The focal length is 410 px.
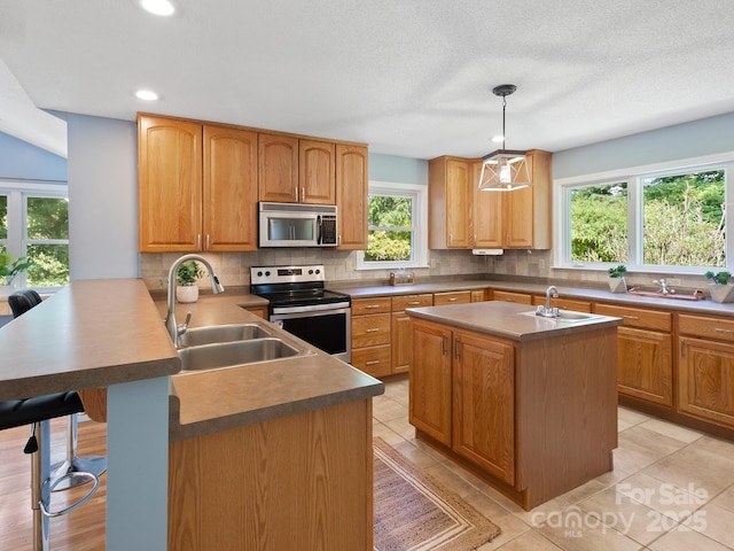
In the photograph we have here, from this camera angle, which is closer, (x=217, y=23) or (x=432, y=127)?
(x=217, y=23)

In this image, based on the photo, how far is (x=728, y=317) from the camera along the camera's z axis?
110 inches

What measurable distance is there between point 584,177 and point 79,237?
4718 mm

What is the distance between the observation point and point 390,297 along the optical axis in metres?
4.02

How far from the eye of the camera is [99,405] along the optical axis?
3.49 feet

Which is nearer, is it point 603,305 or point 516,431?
point 516,431

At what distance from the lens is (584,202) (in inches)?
176

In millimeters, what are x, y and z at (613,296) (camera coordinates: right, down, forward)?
(2112, 182, 3539)

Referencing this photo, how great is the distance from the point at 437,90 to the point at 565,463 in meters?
2.39

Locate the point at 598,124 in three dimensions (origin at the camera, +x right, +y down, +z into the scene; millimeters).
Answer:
(1988, -1297, 3547)

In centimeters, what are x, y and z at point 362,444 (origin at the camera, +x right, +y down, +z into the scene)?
(-1, 48, 116)

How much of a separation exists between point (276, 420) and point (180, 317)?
1.90 meters

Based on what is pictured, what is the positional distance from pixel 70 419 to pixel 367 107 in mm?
2787

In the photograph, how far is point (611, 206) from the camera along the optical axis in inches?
167

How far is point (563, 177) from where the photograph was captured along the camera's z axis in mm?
4523

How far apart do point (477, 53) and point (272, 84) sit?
1289mm

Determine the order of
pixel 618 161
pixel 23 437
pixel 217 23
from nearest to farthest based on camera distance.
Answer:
pixel 217 23 → pixel 23 437 → pixel 618 161

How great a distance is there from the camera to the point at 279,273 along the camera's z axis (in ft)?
13.0

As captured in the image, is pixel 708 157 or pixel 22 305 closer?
pixel 22 305

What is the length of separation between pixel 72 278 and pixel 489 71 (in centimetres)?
336

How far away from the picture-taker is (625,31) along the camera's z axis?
80.8 inches

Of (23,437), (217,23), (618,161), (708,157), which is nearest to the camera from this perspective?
(217,23)

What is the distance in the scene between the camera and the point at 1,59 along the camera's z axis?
2369mm
